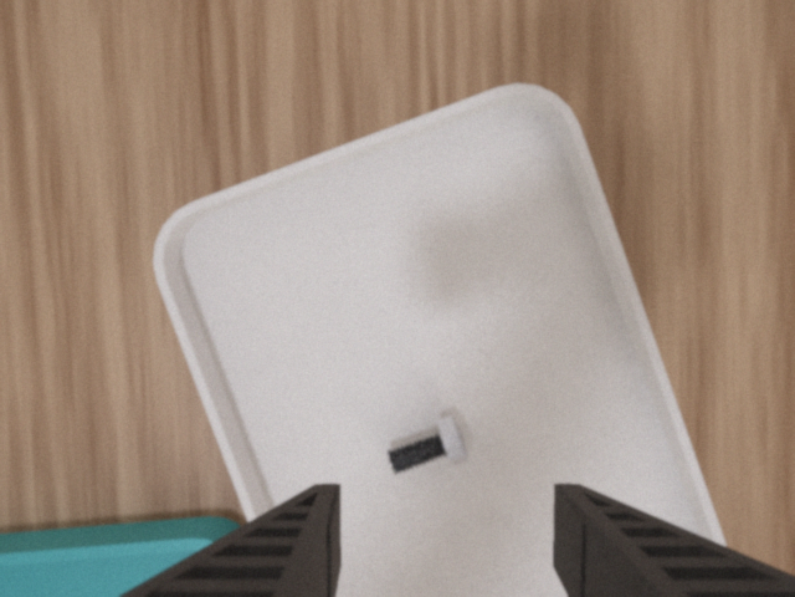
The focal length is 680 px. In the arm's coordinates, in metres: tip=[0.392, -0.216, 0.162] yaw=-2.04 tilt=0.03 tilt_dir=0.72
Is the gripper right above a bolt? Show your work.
Bolt: at (430, 448)
Where the gripper would land: (431, 376)
Error right in the image: about -0.001 m
Error up in the image: about -0.030 m
Image right, in the arm's axes = (cos(yaw), sin(yaw)) = (cos(-2.04), sin(-2.04)) = (-0.452, -0.892)
Image up, in the arm's axes = (-sin(yaw), cos(yaw)) = (0.892, -0.452)
Move = error right * image right + error up * image up = -0.001 * (-0.452, -0.892) + (-0.030) * (0.892, -0.452) = (-0.026, 0.014) m
Goal = tip + move = (0.392, -0.216) + (-0.026, 0.014) = (0.366, -0.202) m
Length of the move = sqrt((-0.026)^2 + 0.014^2) = 0.030 m
Lined up (within 0.02 m)? 0.030 >= 0.02, so no
